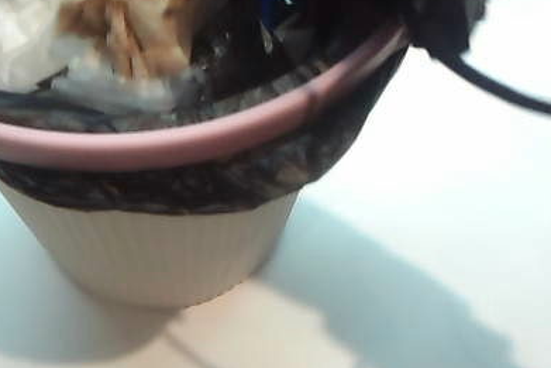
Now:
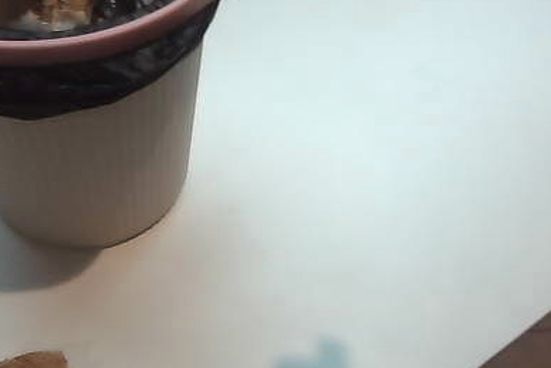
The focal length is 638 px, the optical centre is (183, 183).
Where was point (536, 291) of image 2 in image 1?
out of view
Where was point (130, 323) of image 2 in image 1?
out of view
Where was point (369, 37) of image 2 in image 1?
[531, 11]
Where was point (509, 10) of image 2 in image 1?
out of view
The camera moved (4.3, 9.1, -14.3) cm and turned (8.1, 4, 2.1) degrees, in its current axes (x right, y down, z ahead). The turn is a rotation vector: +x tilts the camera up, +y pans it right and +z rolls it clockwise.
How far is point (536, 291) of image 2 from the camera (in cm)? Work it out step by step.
In image 1: out of view, so can't triangulate
Estimated depth ≈ 54.2 cm
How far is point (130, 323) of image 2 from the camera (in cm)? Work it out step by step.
In image 1: out of view, so can't triangulate
Estimated depth ≈ 52.3 cm
